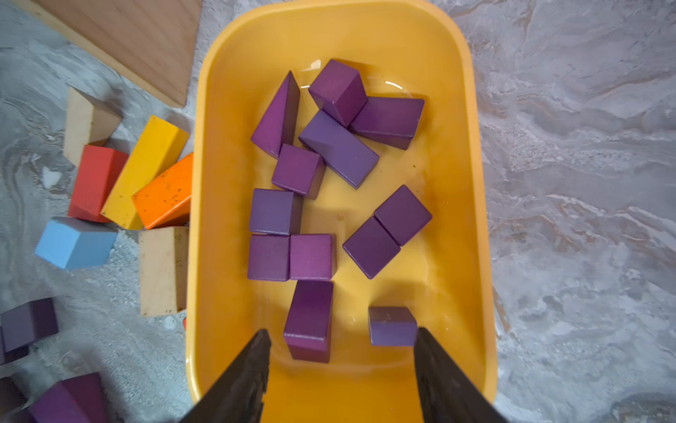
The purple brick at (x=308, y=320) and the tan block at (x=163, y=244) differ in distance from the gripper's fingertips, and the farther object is the tan block.
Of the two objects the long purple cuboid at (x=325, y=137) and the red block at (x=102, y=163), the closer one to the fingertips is the long purple cuboid.
